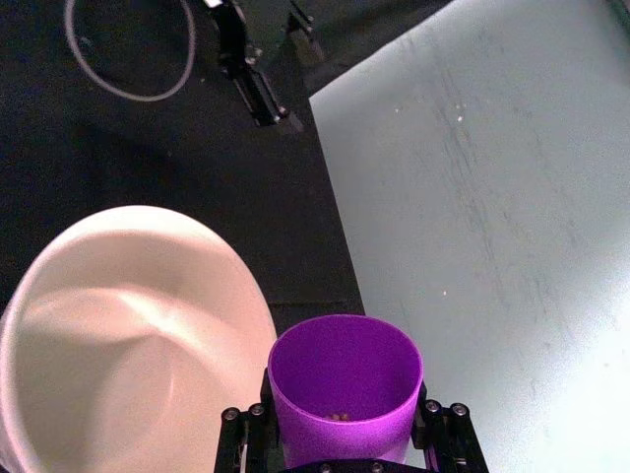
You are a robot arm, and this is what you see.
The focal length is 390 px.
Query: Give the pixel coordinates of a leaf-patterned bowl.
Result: I can't see the leaf-patterned bowl here.
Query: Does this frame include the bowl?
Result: Yep.
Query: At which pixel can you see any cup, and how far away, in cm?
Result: (345, 374), 16.5 cm
